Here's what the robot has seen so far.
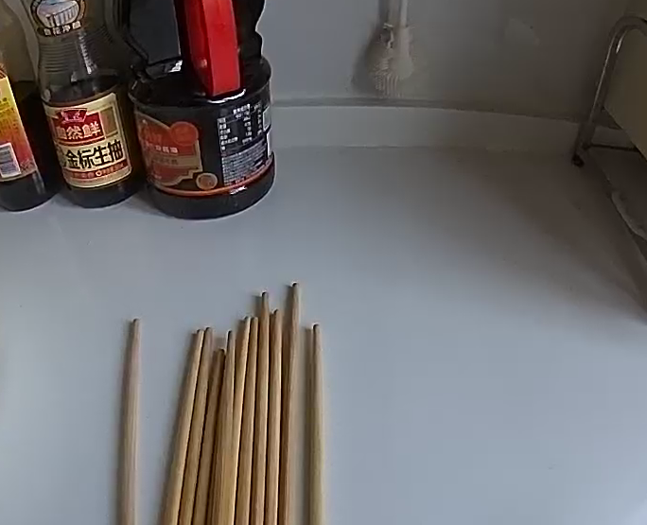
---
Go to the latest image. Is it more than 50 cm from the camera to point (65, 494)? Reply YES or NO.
NO

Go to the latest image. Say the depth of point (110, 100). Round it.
39 cm

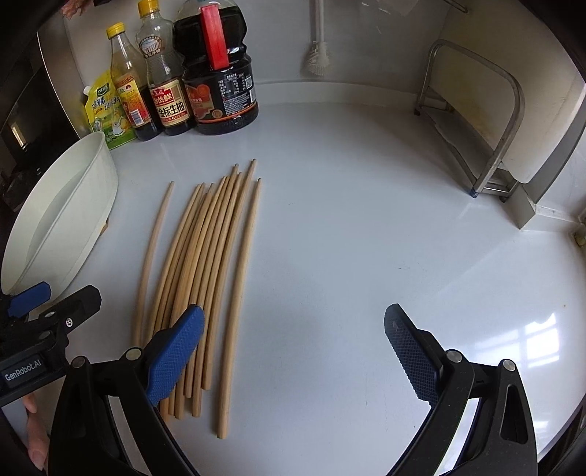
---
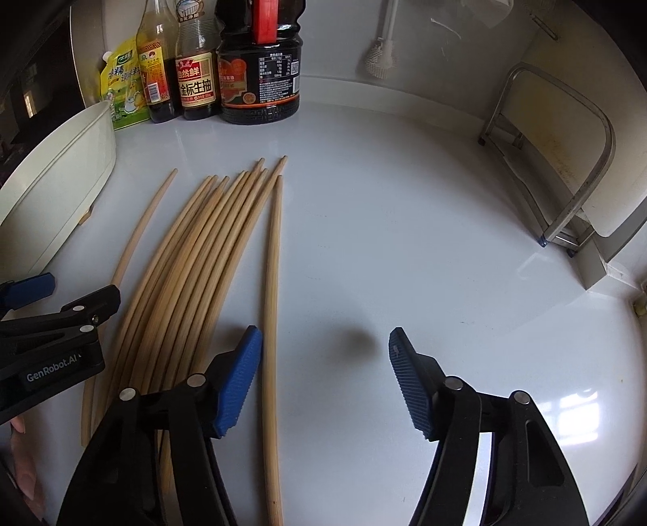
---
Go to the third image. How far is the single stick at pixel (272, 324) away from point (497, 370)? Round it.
14 cm

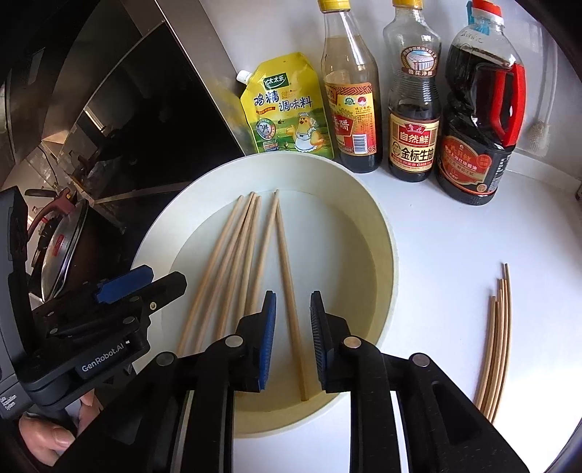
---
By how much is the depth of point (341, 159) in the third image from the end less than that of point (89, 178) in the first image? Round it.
18 cm

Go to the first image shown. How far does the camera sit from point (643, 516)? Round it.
27 cm

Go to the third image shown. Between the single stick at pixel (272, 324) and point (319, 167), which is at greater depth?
point (319, 167)

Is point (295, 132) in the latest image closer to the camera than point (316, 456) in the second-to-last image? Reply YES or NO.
NO

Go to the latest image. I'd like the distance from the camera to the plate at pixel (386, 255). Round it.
16 cm

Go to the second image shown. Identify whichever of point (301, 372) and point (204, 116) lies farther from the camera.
point (204, 116)

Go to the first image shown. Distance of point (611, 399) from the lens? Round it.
33 cm

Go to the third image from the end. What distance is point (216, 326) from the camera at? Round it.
16 cm

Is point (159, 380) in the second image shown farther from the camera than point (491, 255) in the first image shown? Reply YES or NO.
NO

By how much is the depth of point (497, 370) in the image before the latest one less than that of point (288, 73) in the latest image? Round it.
12 cm

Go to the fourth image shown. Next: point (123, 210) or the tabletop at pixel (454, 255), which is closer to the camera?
the tabletop at pixel (454, 255)

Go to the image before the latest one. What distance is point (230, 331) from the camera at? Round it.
12 cm

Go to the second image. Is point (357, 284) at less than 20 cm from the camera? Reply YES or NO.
YES

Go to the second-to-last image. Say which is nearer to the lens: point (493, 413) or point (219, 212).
point (493, 413)

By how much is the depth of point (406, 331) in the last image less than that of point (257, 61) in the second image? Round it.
9 cm

